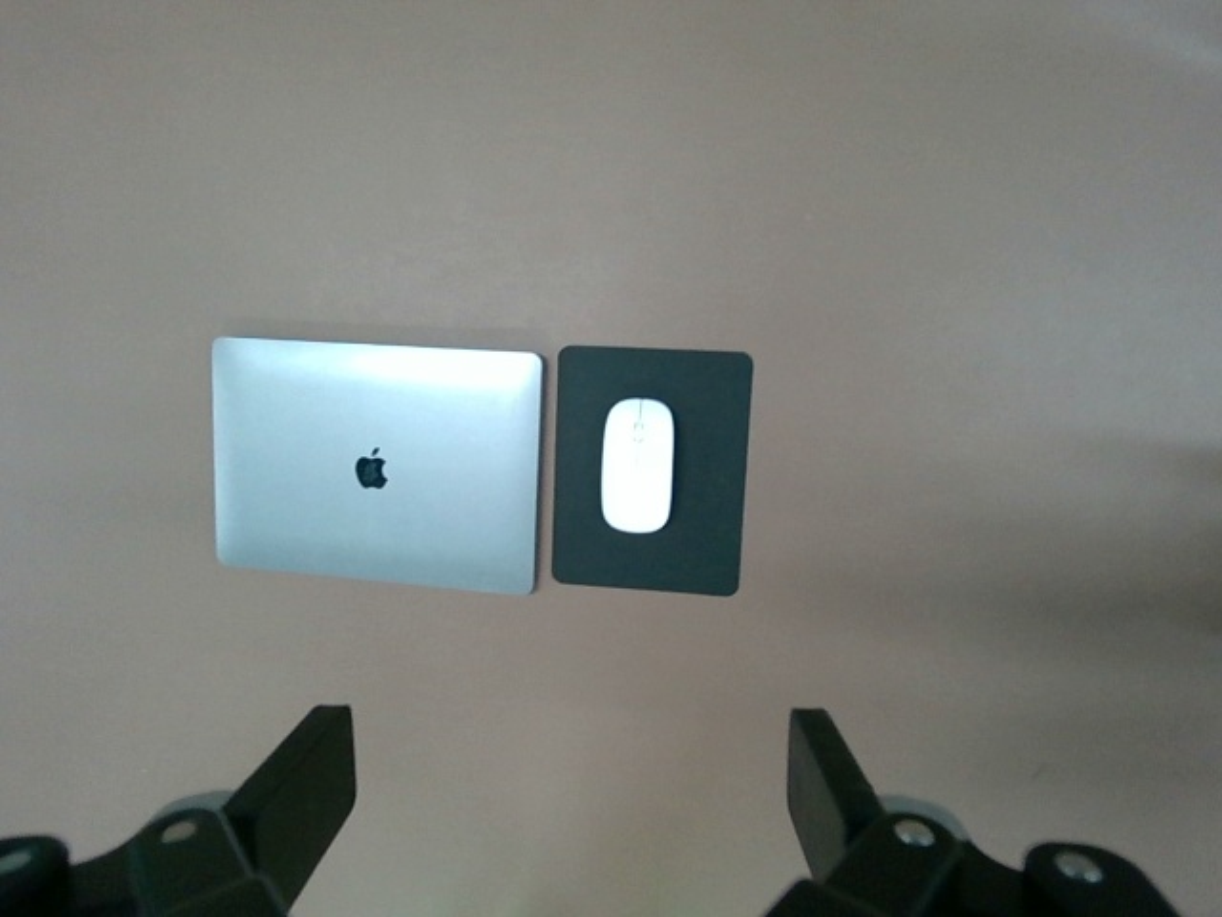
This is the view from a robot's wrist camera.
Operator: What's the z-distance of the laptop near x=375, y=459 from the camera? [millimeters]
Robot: 655 millimeters
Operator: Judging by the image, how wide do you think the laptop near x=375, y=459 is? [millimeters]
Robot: 211 millimeters
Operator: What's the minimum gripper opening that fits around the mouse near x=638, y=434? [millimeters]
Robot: 60 millimeters
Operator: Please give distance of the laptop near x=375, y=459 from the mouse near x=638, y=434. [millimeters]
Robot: 235 millimeters
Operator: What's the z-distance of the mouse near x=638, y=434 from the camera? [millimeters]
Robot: 625 millimeters
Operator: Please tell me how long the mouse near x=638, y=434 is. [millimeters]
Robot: 115 millimeters
